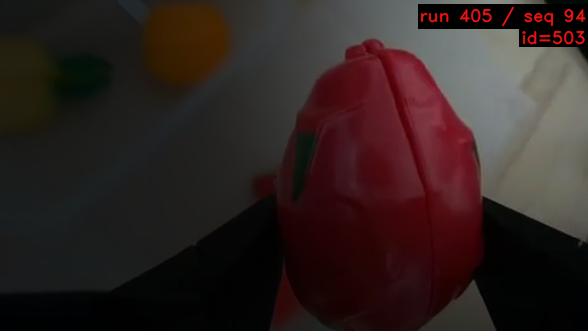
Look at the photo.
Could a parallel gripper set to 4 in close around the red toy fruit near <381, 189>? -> Yes.
